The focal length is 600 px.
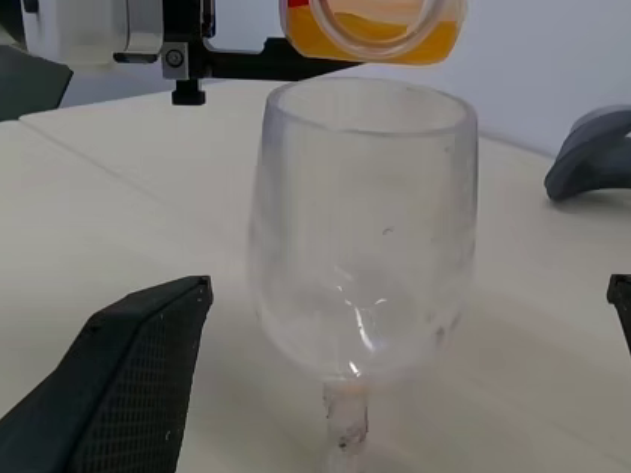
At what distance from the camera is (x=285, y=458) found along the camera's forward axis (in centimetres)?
27.1

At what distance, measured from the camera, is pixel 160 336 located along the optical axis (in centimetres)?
8.0

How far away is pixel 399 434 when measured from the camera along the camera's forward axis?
11.33 inches

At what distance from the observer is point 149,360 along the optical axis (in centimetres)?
7.6

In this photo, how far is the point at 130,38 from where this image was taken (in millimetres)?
181

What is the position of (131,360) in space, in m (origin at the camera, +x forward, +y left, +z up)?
(0.071, 0.021, -0.015)

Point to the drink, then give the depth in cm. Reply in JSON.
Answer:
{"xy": [368, 30], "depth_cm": 16.4}

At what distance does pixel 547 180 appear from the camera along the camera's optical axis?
548mm

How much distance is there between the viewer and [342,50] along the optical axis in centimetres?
16.9

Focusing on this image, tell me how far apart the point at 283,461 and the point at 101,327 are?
216 mm

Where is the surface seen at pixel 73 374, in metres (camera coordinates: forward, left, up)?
(0.068, 0.027, -0.015)

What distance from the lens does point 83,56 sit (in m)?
0.18
